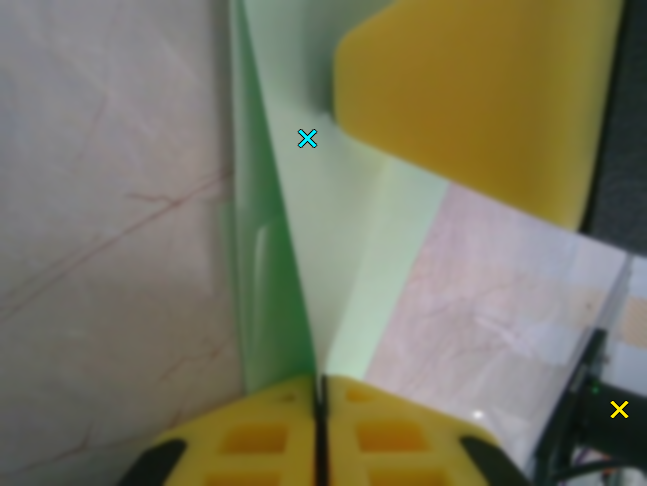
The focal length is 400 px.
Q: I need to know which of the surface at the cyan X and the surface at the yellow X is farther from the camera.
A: surface at the yellow X
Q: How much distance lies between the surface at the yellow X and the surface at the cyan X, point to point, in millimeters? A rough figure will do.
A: 408
